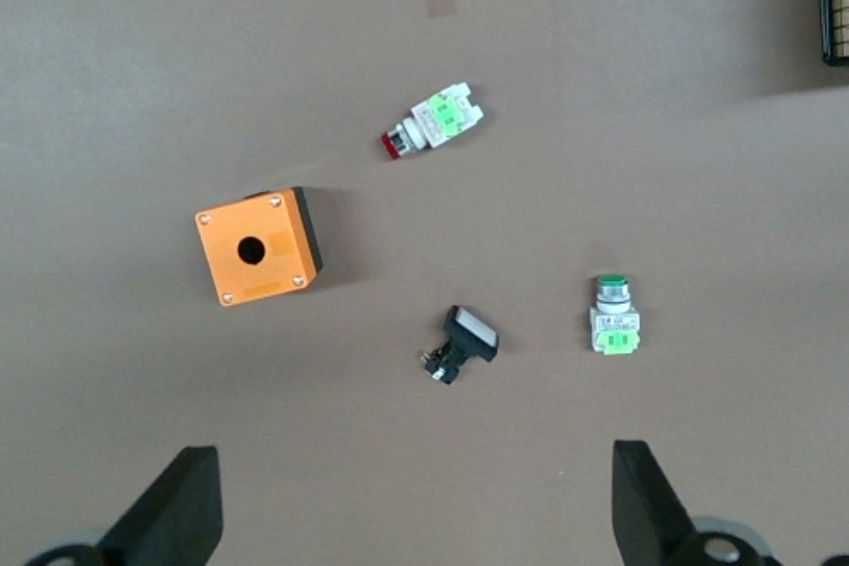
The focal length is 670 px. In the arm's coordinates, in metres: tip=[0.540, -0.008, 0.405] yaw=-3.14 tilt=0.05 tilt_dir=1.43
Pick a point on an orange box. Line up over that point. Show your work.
Orange box: at (258, 237)
Spot straight below the gripper: (455, 211)
Error right in the image ≈ -0.151 m
Error up in the image ≈ -0.009 m
Image right, in the arm's axes = (cos(yaw), sin(yaw)) = (cos(-3.14), sin(-3.14)) = (-1.000, -0.002)
Image up, in the arm's axes = (-sin(yaw), cos(yaw)) = (0.002, -1.000)
Move = error right × image right + error up × image up = -0.151 × (-1.000, -0.002) + (-0.009) × (0.002, -1.000) = (0.151, 0.009) m
New position = tip + move = (0.540, -0.008) + (0.151, 0.009) = (0.691, 0.001) m
Length of the move = √(0.151² + 0.009²) = 0.151 m
Already lined up (within 0.02 m)? 0.151 ≥ 0.02, so no
